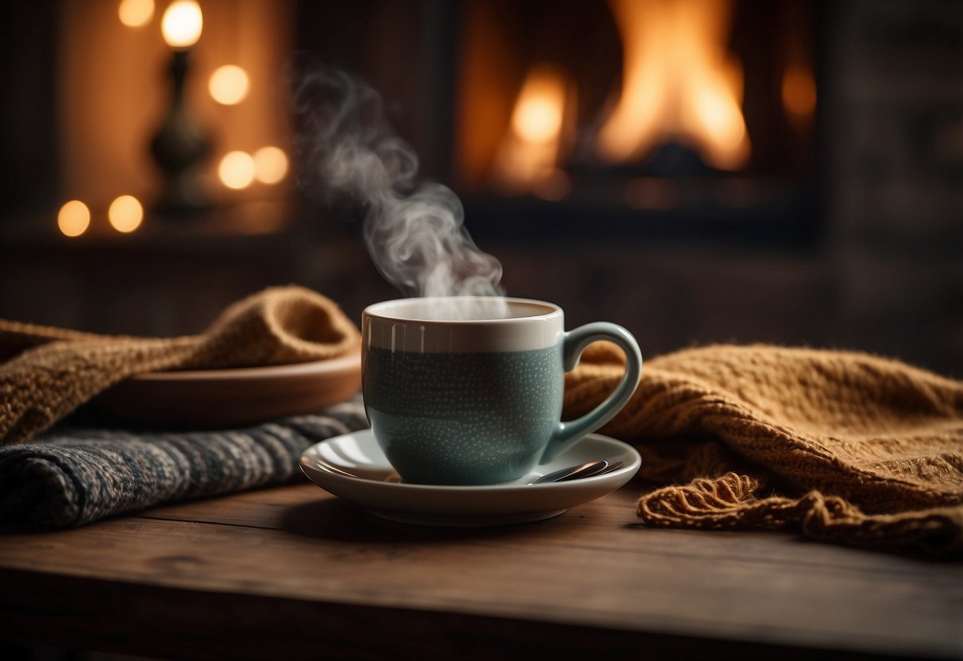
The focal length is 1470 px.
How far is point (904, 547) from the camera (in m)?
0.587
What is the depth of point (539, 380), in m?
0.637
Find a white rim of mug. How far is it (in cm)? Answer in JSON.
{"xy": [510, 299], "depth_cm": 67.6}
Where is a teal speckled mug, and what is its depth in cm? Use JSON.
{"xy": [479, 385], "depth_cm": 62.3}
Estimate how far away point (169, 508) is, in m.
0.642
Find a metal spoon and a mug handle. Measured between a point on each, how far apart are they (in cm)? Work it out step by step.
Metal spoon: at (579, 471), depth ≈ 64.4 cm
Mug handle: at (611, 400), depth ≈ 65.3 cm
Gap across the image ≈ 3.4 cm
Depth gap = 65.3 − 64.4 = 0.9 cm
Distance = √(gap across the image² + depth gap²) = √(3.4² + 0.9²) = 3.5 cm
